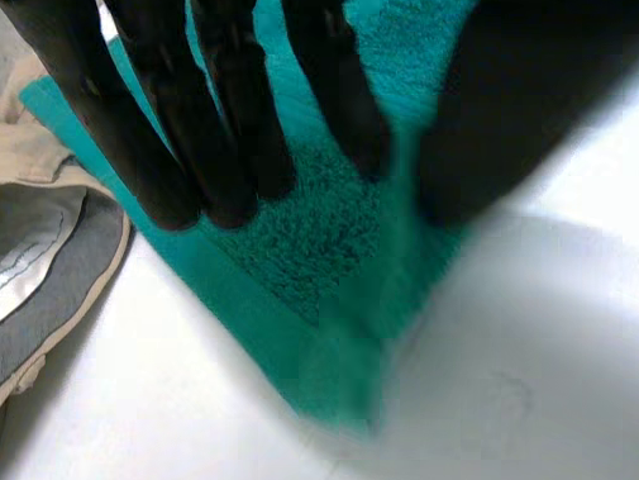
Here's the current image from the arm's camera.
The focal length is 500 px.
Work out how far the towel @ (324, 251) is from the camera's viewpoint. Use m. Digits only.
0.15
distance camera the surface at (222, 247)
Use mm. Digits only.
175
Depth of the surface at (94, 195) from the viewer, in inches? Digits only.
9
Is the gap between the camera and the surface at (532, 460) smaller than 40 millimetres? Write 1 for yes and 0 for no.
0
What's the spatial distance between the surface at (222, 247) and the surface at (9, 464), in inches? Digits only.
4
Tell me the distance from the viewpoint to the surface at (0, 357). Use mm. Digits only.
176
